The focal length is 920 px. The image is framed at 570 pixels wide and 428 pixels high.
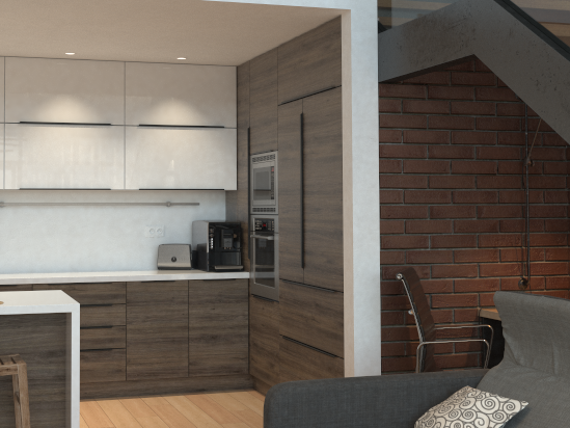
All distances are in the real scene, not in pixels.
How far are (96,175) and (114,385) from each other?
150cm

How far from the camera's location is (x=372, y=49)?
199 inches

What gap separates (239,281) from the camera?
264 inches

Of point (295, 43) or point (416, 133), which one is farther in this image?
point (295, 43)

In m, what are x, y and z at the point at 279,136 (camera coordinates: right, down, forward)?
(-0.04, -0.51, 6.09)

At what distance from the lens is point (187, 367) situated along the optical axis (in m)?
6.57

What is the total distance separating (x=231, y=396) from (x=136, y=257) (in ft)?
4.32

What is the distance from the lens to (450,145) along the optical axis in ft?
17.2

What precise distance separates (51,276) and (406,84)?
2.79m

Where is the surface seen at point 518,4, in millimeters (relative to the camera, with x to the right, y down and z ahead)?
(983, -884, 3920)

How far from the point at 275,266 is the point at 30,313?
2.12 m

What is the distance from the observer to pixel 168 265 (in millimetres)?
6930

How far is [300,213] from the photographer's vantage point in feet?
18.7

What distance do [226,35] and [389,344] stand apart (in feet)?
7.03

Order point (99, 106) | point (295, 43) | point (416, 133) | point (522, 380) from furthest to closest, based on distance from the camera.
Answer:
point (99, 106), point (295, 43), point (416, 133), point (522, 380)

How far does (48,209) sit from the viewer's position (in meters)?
6.79

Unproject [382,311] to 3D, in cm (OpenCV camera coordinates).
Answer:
(53, 53, 510)

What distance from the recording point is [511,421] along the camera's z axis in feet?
11.3

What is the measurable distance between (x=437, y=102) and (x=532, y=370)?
2014mm

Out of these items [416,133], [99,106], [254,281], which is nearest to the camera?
[416,133]

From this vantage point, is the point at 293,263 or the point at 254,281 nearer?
the point at 293,263

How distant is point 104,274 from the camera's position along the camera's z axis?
6470mm

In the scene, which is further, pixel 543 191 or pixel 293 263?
pixel 293 263
